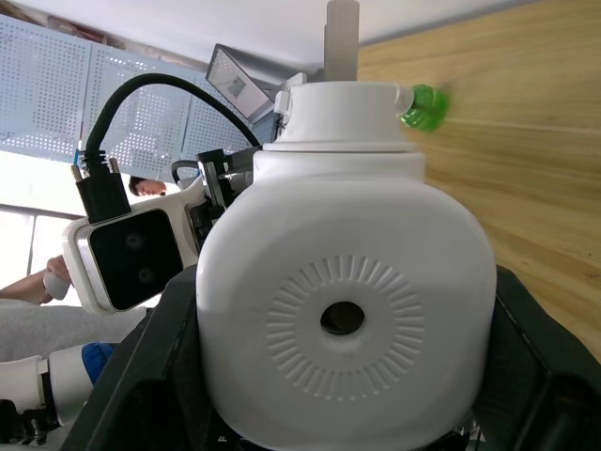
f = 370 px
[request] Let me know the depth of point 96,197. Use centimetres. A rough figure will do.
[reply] Approximately 17 cm.
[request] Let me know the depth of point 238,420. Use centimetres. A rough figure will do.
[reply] Approximately 7 cm.
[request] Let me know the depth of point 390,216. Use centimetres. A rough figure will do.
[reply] Approximately 7 cm.
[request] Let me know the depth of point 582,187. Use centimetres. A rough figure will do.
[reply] Approximately 24 cm.
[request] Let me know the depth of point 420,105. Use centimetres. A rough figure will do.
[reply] Approximately 36 cm.
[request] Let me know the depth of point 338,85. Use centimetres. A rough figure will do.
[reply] Approximately 7 cm.
